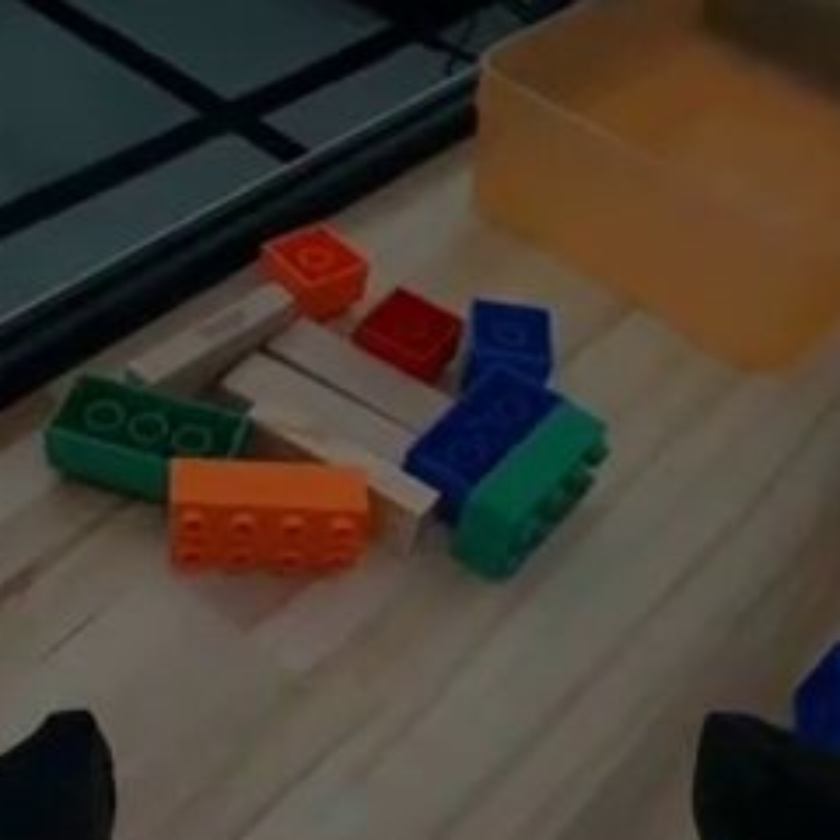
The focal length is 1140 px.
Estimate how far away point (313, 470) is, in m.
0.37
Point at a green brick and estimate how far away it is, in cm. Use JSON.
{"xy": [120, 428], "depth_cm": 39.3}
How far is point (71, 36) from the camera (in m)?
2.22
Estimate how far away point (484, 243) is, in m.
0.52
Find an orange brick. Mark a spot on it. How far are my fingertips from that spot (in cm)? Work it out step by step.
Where the fingertips would meet: at (424, 779), depth ~ 11.0 cm
Orange brick: at (267, 516), depth ~ 36.6 cm
Ahead = object depth - fingertip depth = 36.6 - 11.0 = 25.6 cm
Right of the fingertips ~ -2.7 cm
Down from the fingertips ~ -4.0 cm
Distance = sqrt(ahead**2 + right**2 + down**2) = sqrt(25.6**2 + (-2.7)**2 + (-4.0)**2) = 26.1 cm
